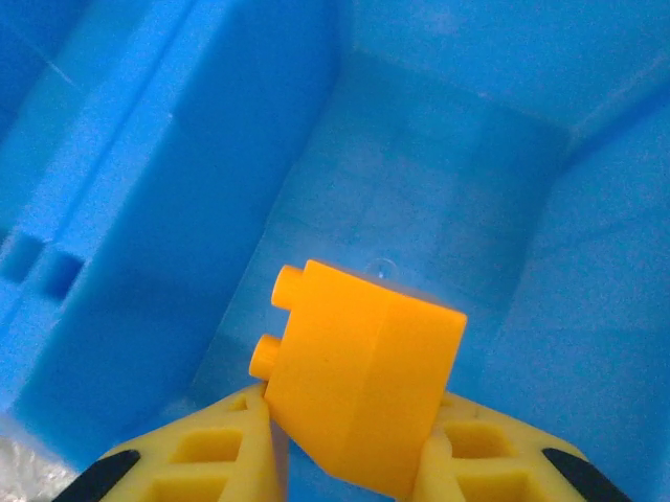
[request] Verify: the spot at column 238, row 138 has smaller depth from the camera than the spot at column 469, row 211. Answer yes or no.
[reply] Yes
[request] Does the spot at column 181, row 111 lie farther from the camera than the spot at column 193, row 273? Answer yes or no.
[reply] No
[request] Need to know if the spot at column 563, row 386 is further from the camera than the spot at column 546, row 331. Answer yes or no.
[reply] No
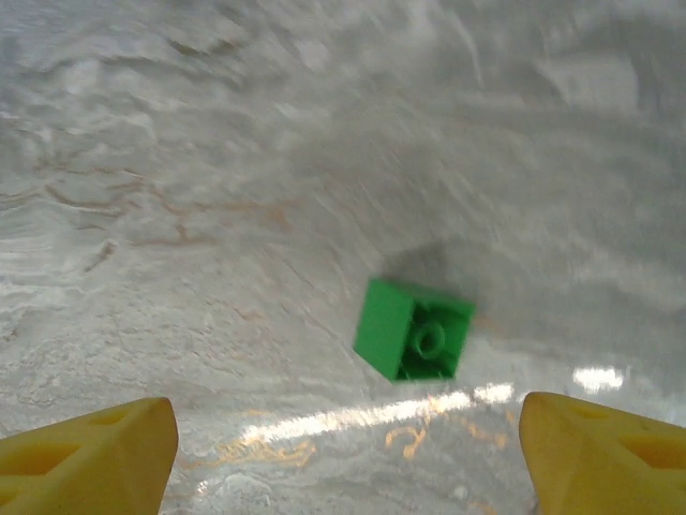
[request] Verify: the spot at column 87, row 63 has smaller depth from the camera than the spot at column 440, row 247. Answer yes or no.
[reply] No
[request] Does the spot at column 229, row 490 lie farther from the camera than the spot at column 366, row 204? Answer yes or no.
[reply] Yes
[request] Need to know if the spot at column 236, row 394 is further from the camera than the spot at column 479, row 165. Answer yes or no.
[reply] Yes
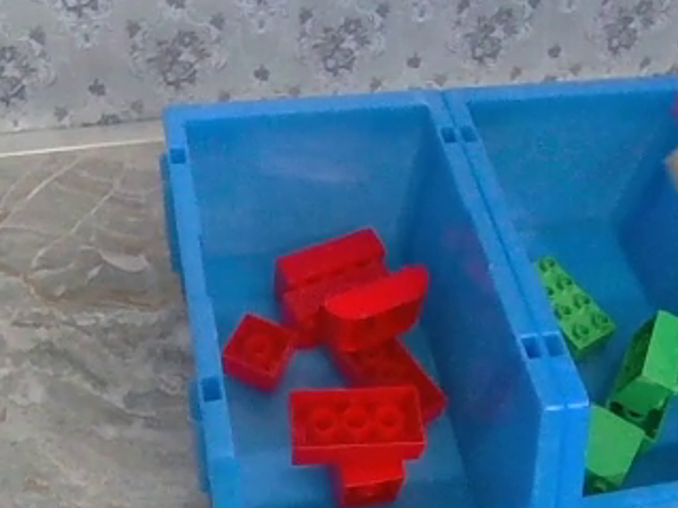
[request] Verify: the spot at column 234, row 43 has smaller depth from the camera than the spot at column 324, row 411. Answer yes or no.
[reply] No
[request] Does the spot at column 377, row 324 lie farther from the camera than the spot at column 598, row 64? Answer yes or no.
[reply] No
